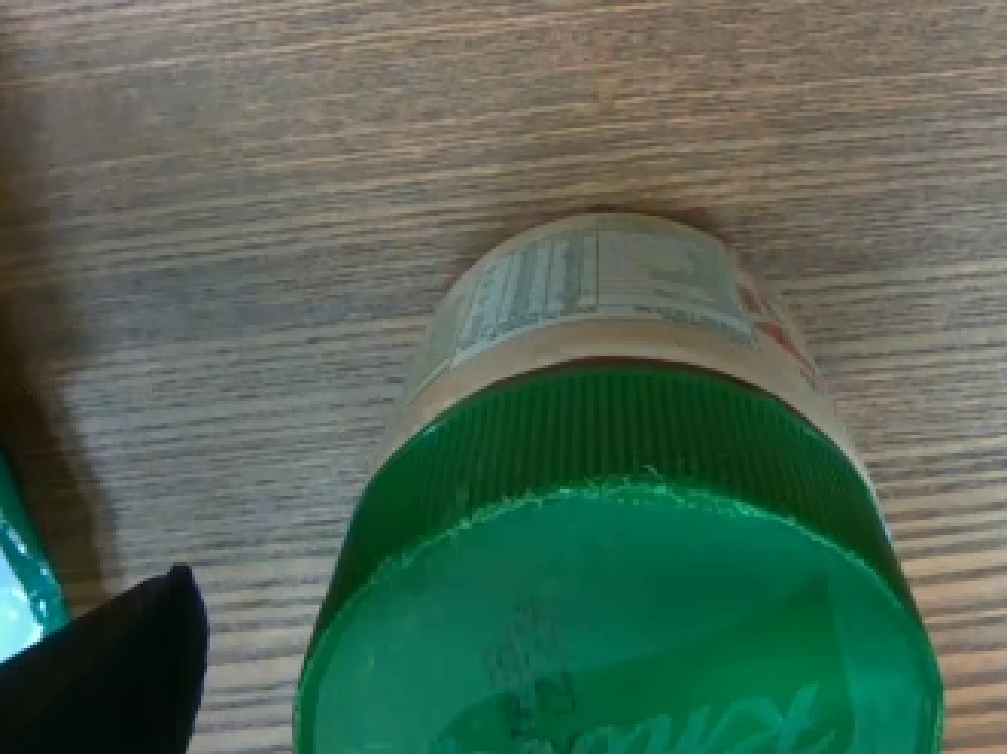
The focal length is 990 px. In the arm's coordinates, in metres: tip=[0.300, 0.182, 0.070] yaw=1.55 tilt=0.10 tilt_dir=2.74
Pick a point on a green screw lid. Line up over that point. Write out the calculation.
Green screw lid: at (609, 606)
Where the gripper would land: (620, 628)
Offset right in the image ≈ -0.001 m
Offset up in the image ≈ 0.004 m
Image right, in the arm's axes = (cos(yaw), sin(yaw)) = (cos(1.55), sin(1.55)) = (0.021, 1.000)
Image up, in the arm's axes = (-sin(yaw), cos(yaw)) = (-1.000, 0.021)
Move = offset right * image right + offset up * image up = -0.001 * (0.021, 1.000) + 0.004 * (-1.000, 0.021) = (-0.004, -0.001) m
Goal = tip + move = (0.300, 0.182) + (-0.004, -0.001) = (0.296, 0.181) m
Length of the move = sqrt((-0.004)^2 + (-0.001)^2) = 0.004 m
Already lined up (within 0.02 m)? 0.004 < 0.02, so yes
